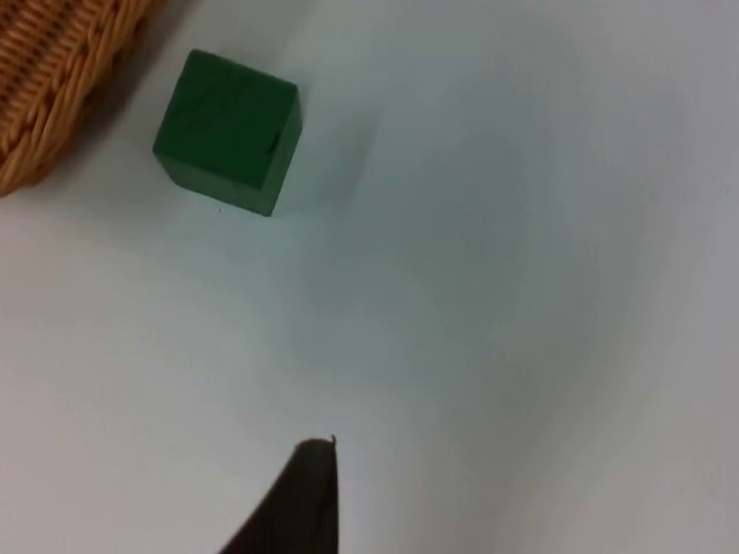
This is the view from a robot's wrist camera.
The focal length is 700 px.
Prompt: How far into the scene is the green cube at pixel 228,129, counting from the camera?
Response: Close to 29.9 cm.

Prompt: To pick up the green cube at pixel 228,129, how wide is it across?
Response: I'd say 6.3 cm.

